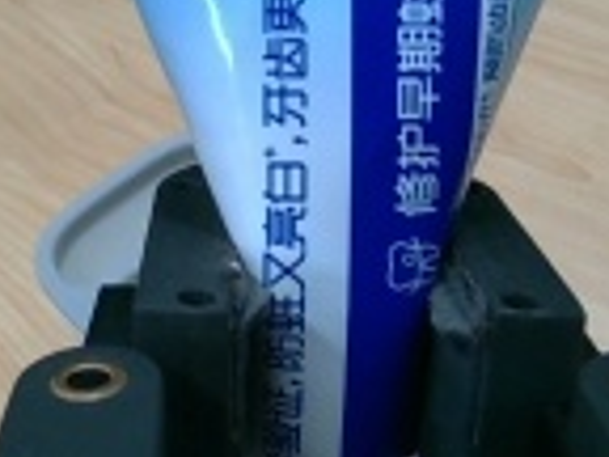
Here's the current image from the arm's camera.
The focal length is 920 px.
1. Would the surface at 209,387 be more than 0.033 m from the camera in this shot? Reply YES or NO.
YES
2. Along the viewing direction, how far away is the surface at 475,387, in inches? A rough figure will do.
3 in from the camera.
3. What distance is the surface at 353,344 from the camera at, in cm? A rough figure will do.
The surface at 353,344 sits about 8 cm away.
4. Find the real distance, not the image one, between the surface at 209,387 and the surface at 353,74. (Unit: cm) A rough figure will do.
3 cm or so.
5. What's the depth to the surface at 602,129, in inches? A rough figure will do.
The camera is 17 in from the surface at 602,129.
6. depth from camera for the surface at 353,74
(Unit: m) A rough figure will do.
I'd estimate 0.07 m.
